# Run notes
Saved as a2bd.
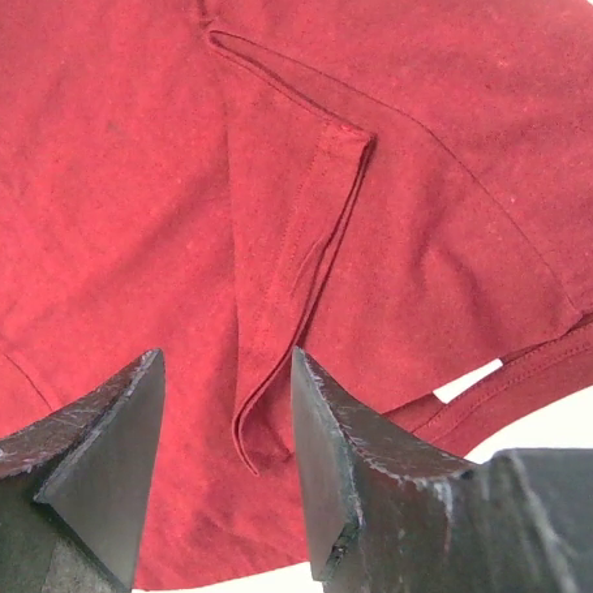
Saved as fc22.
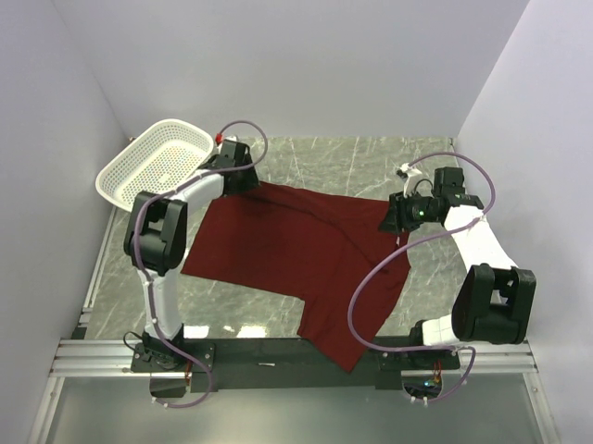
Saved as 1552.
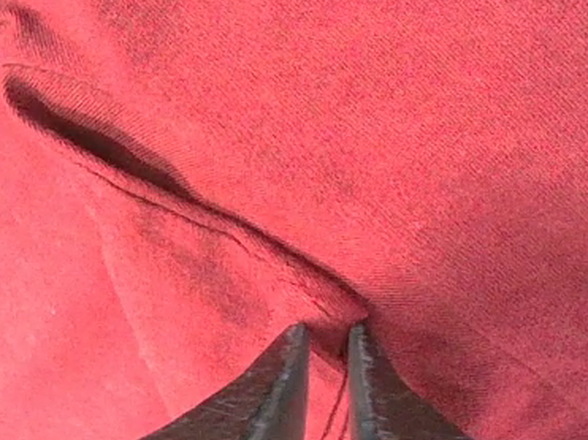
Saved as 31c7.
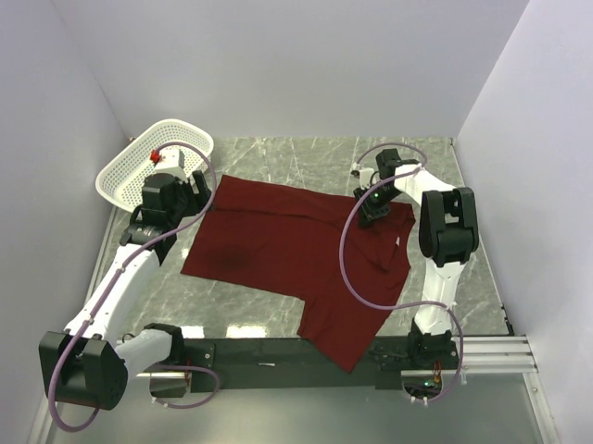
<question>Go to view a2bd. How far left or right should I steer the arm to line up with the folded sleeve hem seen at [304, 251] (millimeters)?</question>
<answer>34 to the right</answer>
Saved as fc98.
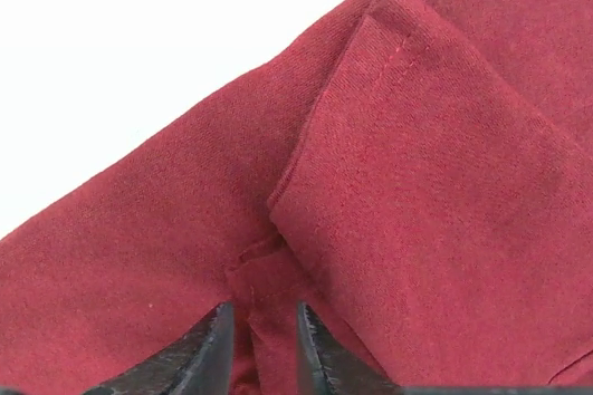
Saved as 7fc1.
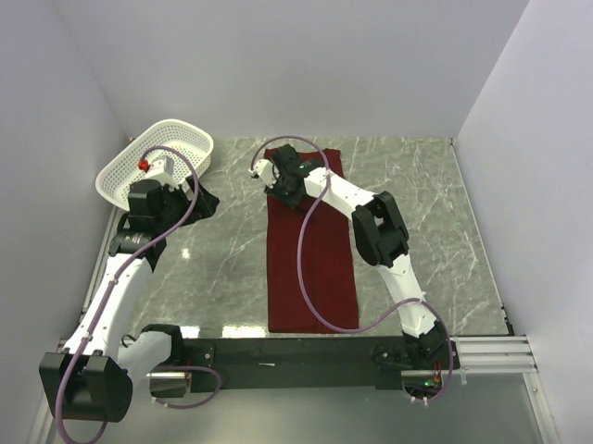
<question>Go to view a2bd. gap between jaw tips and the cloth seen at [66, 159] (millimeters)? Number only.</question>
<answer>215</answer>
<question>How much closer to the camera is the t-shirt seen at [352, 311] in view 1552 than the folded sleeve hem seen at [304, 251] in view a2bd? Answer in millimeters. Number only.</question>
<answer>109</answer>
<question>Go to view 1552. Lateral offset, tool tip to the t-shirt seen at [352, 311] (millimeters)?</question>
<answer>6 to the right</answer>
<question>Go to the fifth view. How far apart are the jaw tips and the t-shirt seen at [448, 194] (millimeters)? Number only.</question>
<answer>77</answer>
